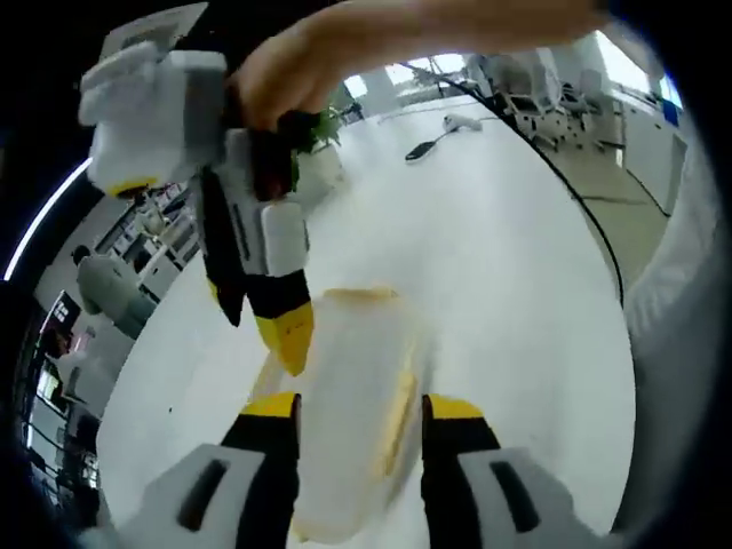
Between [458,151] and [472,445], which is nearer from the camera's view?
[472,445]

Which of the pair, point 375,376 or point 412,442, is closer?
point 412,442

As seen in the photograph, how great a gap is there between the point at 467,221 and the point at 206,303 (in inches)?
21.53

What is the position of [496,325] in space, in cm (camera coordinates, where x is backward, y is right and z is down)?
(-19.4, 12.3, 3.8)

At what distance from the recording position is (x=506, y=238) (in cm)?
25.5

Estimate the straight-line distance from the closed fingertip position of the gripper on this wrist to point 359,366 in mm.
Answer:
107

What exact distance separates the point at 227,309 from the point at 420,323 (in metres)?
0.177

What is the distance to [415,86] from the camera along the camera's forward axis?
8.830 feet

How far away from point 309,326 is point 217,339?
0.332 meters

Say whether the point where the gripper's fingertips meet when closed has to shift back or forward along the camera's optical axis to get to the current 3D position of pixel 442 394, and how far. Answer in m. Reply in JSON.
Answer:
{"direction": "forward", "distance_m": 0.053}

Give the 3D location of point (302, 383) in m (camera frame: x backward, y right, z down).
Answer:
(-0.237, -0.064, 0.107)

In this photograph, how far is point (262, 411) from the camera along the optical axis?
2.90 inches

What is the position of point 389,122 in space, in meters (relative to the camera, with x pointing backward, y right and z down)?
(-1.059, 0.144, -0.845)

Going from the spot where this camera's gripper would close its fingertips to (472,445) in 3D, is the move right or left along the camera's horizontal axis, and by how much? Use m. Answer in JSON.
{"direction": "right", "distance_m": 0.042}

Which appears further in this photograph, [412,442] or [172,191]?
[172,191]

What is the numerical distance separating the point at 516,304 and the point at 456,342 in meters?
0.071

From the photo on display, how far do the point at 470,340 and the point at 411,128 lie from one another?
89.0 centimetres

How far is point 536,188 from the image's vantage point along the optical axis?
0.289 m

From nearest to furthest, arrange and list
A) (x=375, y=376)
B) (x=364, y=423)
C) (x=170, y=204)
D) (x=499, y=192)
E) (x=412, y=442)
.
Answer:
(x=412, y=442) < (x=364, y=423) < (x=375, y=376) < (x=499, y=192) < (x=170, y=204)

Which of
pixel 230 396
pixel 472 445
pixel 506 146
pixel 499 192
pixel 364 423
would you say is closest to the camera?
pixel 472 445

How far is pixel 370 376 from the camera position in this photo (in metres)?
0.214

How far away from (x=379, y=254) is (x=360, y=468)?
0.260 meters

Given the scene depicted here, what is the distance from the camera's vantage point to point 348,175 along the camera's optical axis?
0.626 m

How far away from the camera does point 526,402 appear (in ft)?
0.455

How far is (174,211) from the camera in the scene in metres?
3.798

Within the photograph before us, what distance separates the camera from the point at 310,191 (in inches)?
21.64

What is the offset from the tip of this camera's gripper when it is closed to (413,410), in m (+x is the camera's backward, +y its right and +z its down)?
(-0.053, 0.045, 0.054)
